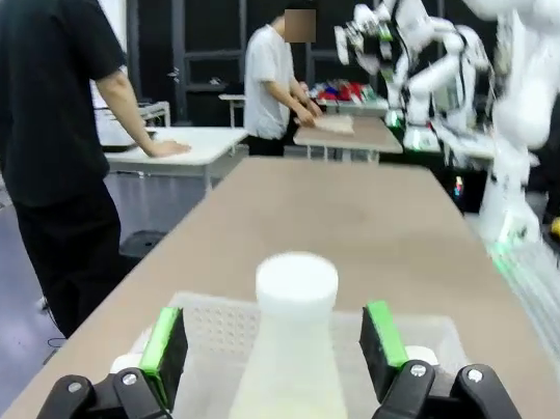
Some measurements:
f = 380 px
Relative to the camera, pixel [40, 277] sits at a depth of 117.2 cm.
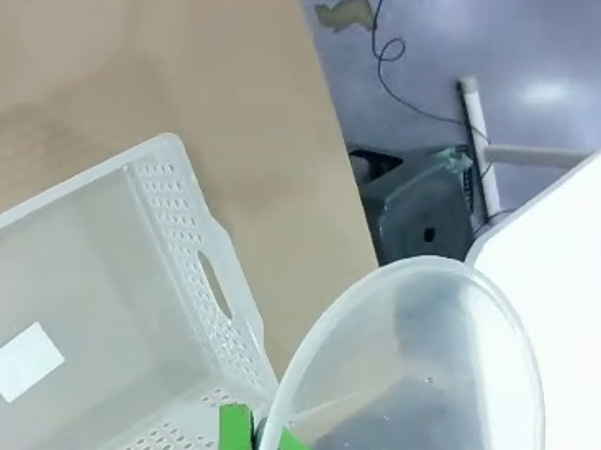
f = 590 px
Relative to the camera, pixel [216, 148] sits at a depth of 43.6 cm.
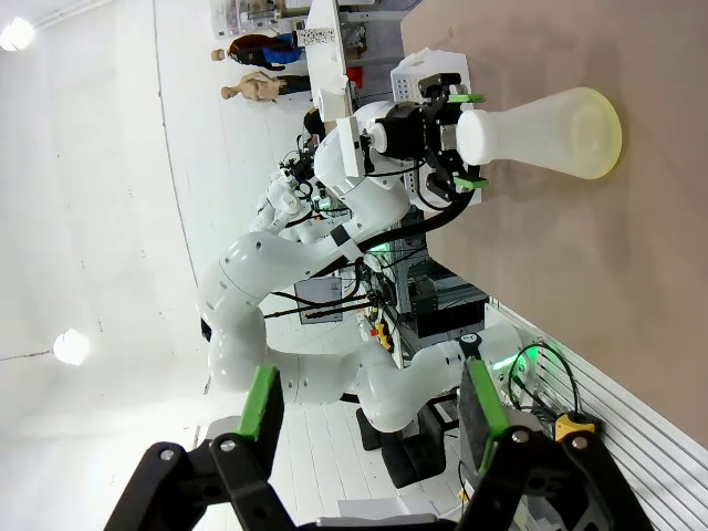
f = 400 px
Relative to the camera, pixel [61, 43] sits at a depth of 303.1 cm.
